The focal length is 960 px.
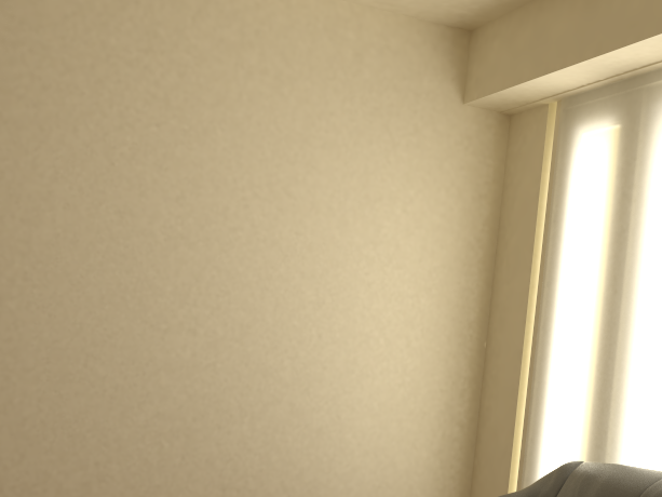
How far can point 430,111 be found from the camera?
205 inches

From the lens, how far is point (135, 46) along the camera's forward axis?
15.1 ft

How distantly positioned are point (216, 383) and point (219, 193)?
0.93m

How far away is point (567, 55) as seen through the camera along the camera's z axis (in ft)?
14.7

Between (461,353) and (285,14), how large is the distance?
2008 millimetres

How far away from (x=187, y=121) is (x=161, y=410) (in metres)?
1.41

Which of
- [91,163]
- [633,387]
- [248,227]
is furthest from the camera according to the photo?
[248,227]

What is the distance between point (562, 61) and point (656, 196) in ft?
2.53

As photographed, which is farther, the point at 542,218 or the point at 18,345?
the point at 542,218

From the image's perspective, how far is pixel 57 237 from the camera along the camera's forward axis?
14.5 feet

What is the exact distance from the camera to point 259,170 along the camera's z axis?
4.81 meters

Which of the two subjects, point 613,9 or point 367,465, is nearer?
point 613,9

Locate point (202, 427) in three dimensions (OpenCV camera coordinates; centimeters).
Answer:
(-63, 88, 464)

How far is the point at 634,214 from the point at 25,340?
280 centimetres

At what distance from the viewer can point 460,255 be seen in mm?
5243

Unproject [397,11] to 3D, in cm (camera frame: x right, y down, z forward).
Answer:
(34, -123, 512)

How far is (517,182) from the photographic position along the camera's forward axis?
523 centimetres

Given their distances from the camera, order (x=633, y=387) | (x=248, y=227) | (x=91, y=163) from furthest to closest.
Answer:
(x=248, y=227), (x=91, y=163), (x=633, y=387)

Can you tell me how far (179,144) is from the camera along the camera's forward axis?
15.3 ft

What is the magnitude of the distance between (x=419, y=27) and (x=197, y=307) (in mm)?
1916

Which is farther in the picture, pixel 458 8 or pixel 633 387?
pixel 458 8

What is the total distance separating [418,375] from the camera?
16.8 ft

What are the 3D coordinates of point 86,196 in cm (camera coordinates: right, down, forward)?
(-115, -25, 447)
